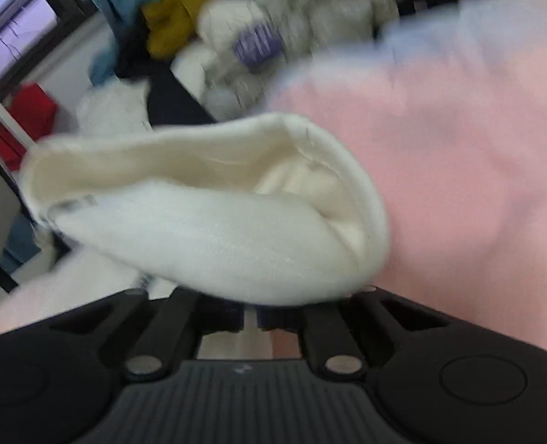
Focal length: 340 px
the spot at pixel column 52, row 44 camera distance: 0.997 m
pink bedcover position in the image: column 469, row 185
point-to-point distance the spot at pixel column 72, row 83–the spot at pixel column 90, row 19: 0.262 m
